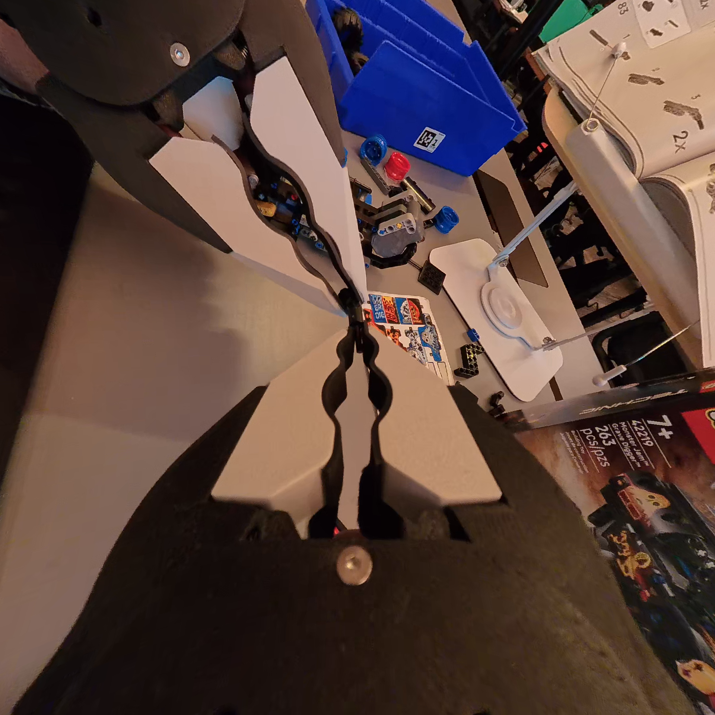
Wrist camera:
Taking point <66, 111> as the closer one, how much farther is point <362, 408>, in metres? No need to be exact.
0.15 metres.
please estimate depth for point <398, 66>
[metres] No need to be exact.
0.34 metres.
What's the straight distance from point <479, 196> over to point <613, 311>, in metres? No need to be exact.
1.65 metres.
does point <479, 196> exceed 0.7 metres in distance from the camera
Write 1 for yes and 0 for no.
0
